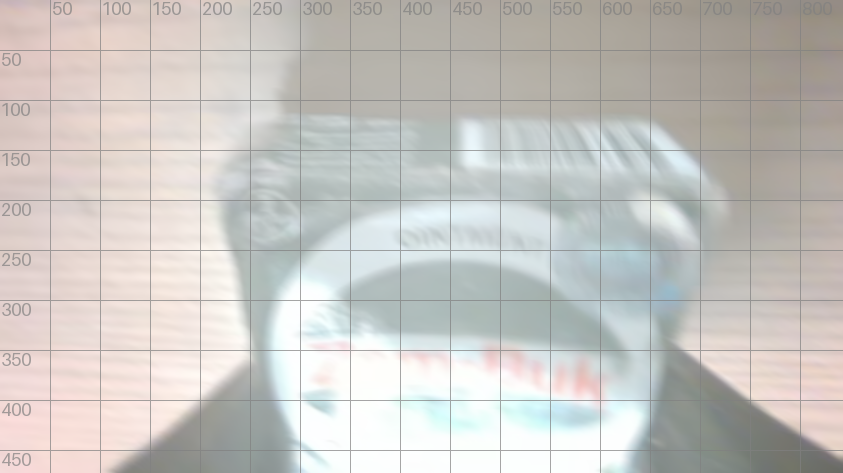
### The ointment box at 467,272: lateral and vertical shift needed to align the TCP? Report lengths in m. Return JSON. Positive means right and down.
{"right_m": 0.003, "down_m": -0.037}

